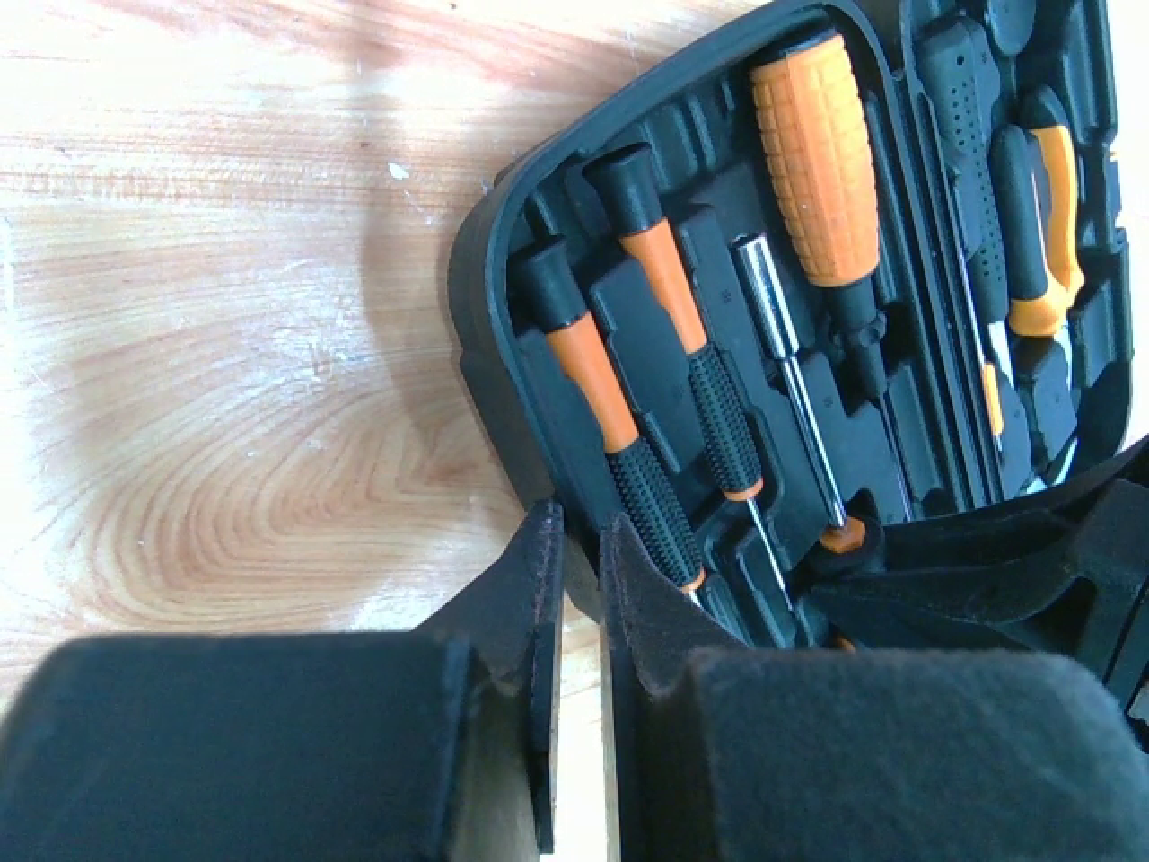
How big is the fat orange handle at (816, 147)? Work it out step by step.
Physical size ≈ 6.2 cm
Opposite edges: (795, 46), (846, 283)
Size in the image = √((846 − 795)² + (283 − 46)²) = 242 px
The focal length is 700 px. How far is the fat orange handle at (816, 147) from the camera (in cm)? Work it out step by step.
Depth = focal length × physical size ÷ size in the image = 700 × 6.2 ÷ 242 = 17.9 cm
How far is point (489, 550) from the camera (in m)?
0.166
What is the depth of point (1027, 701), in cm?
3.2
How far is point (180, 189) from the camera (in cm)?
11.9
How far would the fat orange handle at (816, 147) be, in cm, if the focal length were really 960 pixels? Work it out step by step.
Depth = focal length × physical size ÷ size in the image = 960 × 6.2 ÷ 242 = 24.6 cm
